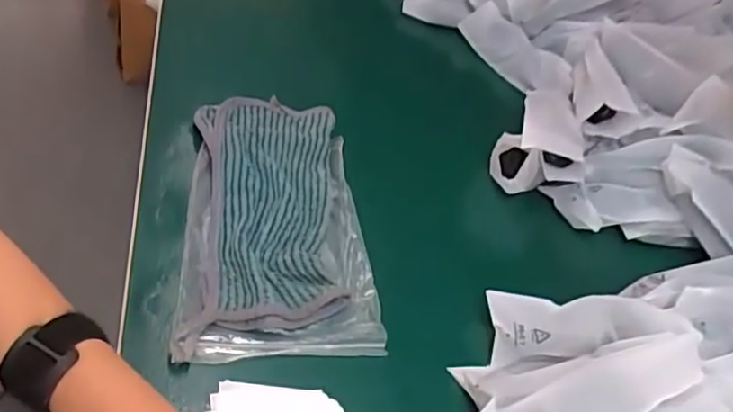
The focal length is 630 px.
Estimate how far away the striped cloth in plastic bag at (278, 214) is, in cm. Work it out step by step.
Opposite edges: (269, 99), (269, 356)
Actual span ≈ 19.8 cm
Span in pixels = 356 - 99 = 257 px
Distance from the camera = focal length · actual span / span in pixels = 630 · 19.8 / 257 = 48.5 cm
